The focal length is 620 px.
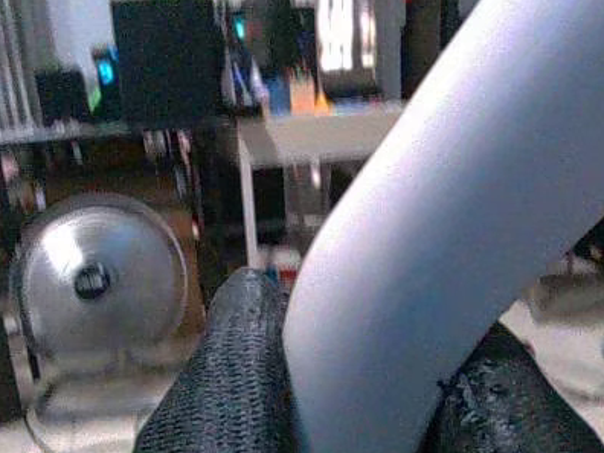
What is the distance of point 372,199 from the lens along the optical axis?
0.068m

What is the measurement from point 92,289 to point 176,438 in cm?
136.3

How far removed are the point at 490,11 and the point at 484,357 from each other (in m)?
0.038

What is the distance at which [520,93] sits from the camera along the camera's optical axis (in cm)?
6.3

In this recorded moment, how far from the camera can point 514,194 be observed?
0.064 metres

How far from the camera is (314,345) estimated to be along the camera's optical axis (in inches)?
2.72

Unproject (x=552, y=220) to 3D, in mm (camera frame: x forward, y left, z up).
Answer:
(66, -26, 1)

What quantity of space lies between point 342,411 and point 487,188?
0.094 feet

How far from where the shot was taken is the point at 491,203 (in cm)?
6.4

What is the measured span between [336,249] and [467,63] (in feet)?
0.079

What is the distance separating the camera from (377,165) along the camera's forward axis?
71 millimetres

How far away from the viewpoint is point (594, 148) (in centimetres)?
6.4

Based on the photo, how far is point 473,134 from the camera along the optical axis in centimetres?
6.4

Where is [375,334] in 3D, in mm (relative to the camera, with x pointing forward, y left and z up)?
(66, -8, -12)

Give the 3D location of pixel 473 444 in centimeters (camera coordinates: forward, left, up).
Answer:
(6.1, -1.7, -2.2)

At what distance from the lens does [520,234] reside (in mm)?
65
